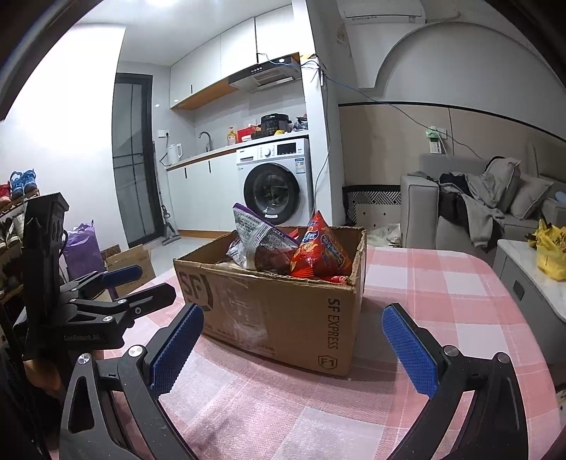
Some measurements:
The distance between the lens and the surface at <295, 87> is 230.8 cm.
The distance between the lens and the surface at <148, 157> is 231.2 cm.
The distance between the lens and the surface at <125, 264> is 124.5 cm.
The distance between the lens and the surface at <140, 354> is 6.0 cm.
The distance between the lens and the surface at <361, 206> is 261.5 cm.
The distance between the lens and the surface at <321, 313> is 18.3 cm.
